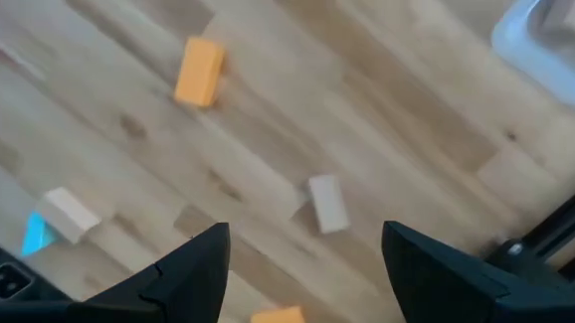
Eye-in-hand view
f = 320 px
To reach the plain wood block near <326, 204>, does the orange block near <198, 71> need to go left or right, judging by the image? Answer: right
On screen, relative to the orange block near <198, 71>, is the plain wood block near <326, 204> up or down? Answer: down
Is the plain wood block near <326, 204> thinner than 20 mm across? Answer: no
